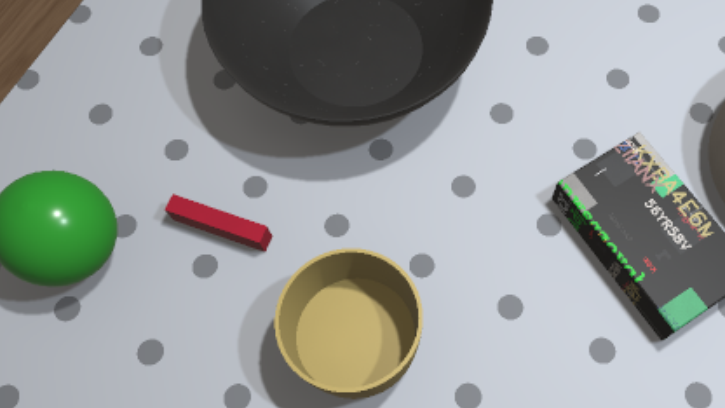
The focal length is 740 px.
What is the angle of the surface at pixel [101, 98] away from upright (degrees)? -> 90 degrees
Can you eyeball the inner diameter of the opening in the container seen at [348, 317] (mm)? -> 75 millimetres
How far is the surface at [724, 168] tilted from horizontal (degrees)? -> 85 degrees
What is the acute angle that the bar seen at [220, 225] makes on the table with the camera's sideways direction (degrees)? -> 22 degrees
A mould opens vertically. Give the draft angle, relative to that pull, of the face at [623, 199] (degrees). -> 90 degrees
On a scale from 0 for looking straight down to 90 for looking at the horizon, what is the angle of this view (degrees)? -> 24 degrees
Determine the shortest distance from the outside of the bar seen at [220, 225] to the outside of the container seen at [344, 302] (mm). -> 40 millimetres
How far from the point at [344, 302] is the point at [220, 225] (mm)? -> 87 millimetres
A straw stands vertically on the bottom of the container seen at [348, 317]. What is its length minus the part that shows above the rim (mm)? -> 39 millimetres
